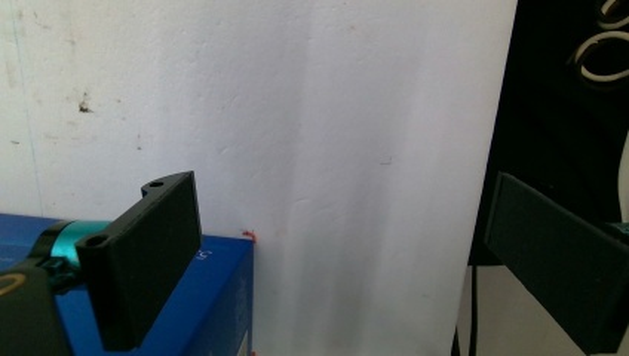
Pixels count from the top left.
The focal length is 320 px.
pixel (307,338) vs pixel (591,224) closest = pixel (591,224)
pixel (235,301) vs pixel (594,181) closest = pixel (235,301)
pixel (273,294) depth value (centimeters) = 22.4
